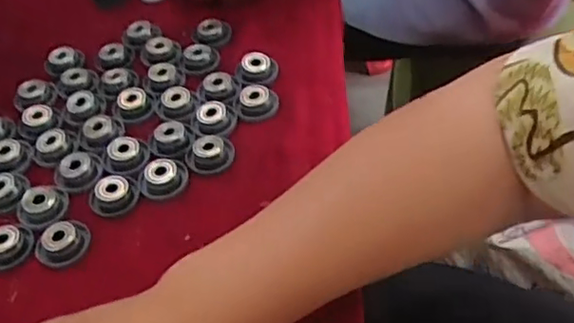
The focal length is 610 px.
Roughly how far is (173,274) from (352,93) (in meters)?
1.310

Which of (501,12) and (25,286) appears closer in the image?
(25,286)

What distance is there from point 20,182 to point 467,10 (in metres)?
0.571

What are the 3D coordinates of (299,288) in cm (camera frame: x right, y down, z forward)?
(0.6, 6.0, 29.1)

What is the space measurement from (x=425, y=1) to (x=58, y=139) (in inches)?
18.80

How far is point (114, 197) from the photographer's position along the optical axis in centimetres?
40.9

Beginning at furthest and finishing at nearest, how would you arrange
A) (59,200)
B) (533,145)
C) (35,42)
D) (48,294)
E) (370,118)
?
(370,118) > (35,42) > (59,200) > (48,294) > (533,145)

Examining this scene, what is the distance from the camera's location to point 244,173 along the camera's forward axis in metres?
0.428

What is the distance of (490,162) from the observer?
30.2 cm

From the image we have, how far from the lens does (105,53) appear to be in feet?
1.673

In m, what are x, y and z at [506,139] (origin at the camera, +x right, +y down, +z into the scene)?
(0.108, -0.011, 0.301)

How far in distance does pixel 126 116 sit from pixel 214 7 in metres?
0.133

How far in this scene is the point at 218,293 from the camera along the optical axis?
28.7 cm

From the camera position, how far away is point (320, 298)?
0.989 feet

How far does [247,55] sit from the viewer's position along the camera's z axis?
0.481m

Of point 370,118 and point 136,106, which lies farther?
point 370,118

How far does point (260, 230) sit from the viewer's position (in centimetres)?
30.6

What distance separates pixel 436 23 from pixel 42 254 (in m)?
0.570

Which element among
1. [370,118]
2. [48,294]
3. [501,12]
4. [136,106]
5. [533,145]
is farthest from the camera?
[370,118]

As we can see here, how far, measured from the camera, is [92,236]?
0.397 meters

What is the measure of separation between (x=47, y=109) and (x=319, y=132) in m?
0.212

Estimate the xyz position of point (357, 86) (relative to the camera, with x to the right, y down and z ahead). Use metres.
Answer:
(0.181, -0.191, 1.565)

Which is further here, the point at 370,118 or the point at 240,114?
the point at 370,118
